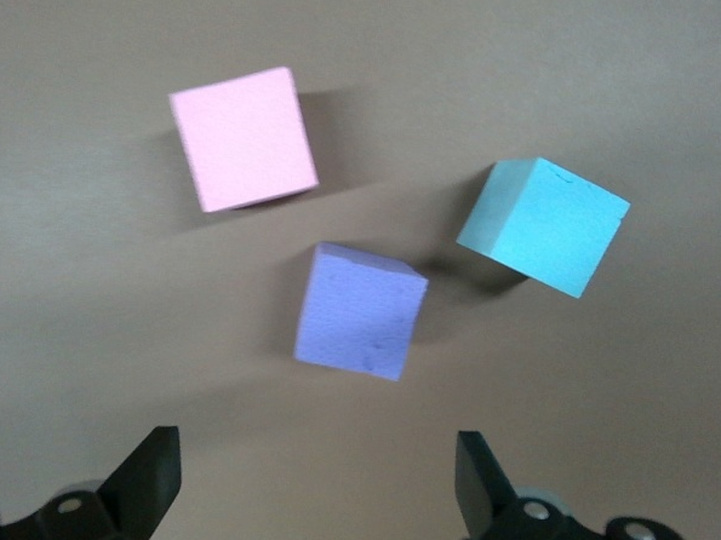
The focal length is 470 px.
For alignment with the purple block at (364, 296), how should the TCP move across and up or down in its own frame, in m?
Shift 0.019 m right and 0.044 m up.
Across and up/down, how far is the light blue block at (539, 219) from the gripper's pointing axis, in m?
You'd move 0.113 m right and 0.085 m up.
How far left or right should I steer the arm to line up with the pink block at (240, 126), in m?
Approximately 0.043 m left.
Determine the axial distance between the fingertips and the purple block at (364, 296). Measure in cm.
Roughly 9.0 cm.
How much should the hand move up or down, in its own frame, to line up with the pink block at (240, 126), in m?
Move the gripper 0.130 m up.
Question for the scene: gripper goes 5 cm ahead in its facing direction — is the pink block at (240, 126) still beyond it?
yes
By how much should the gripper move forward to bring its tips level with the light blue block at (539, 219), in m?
0.095 m in the pointing direction.
